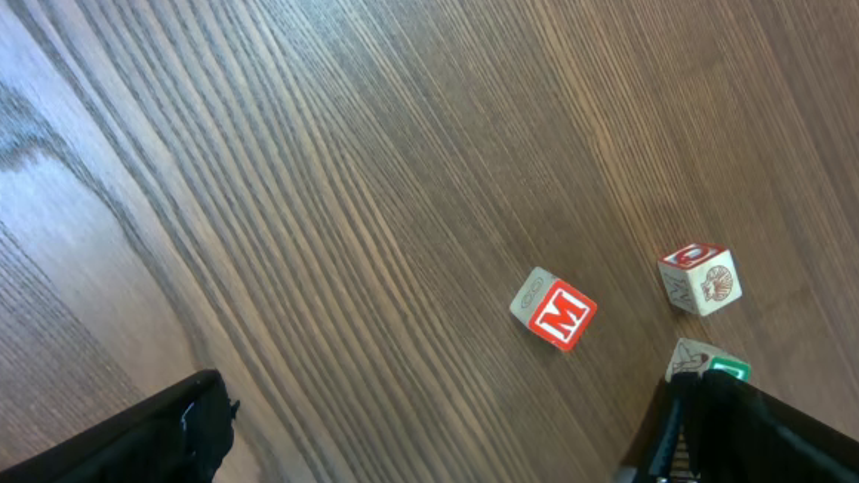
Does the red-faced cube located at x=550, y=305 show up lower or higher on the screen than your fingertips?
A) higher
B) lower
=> A
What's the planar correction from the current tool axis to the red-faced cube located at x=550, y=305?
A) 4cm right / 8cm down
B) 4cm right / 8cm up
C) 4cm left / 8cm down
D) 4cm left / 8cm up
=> A
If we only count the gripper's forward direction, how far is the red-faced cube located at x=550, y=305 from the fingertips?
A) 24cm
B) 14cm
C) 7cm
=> B
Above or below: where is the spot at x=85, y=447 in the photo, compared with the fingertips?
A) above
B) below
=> B
